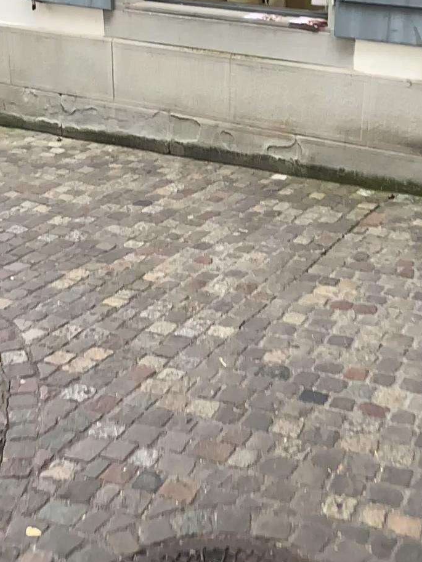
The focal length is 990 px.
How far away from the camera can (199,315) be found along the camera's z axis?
376cm

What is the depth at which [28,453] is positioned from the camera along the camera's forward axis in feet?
9.53

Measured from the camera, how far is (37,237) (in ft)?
15.0

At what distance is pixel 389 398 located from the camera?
124 inches

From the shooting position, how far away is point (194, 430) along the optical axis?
3.01 meters

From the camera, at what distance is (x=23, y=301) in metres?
3.94

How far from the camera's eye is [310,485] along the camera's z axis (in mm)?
2736

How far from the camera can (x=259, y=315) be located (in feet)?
12.3

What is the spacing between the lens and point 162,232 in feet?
15.0
